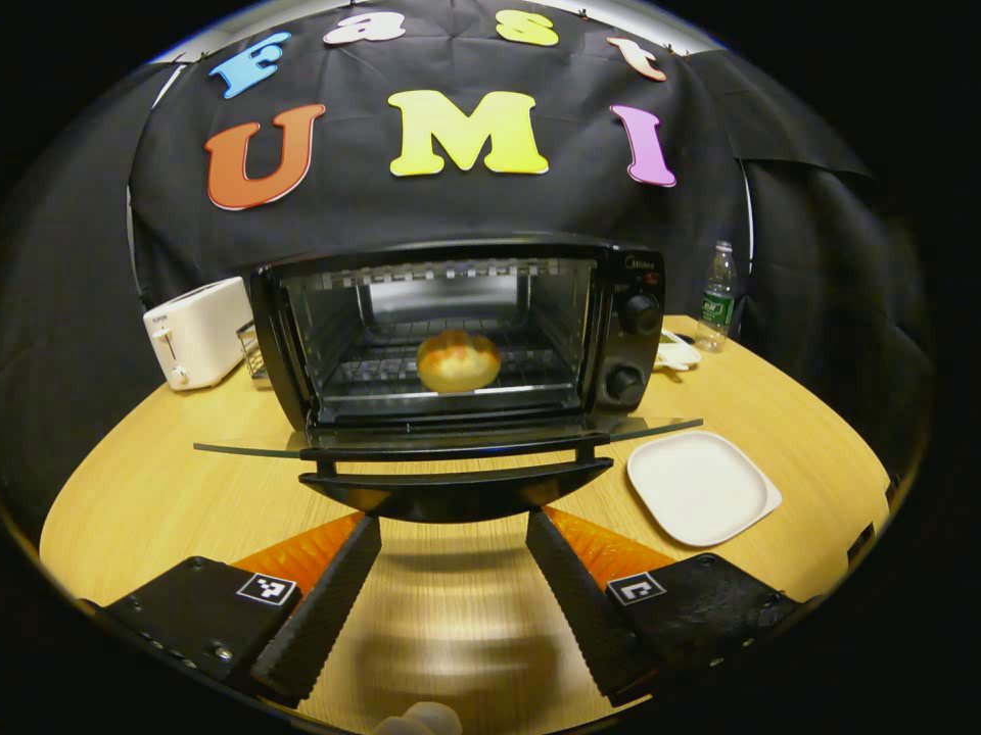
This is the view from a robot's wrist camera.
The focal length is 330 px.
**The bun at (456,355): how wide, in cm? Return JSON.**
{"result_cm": 7.0}

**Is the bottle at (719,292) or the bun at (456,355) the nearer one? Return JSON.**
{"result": "bun"}

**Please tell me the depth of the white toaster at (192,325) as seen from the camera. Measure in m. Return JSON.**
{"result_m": 0.350}

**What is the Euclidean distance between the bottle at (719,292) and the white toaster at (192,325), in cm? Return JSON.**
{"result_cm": 79.6}

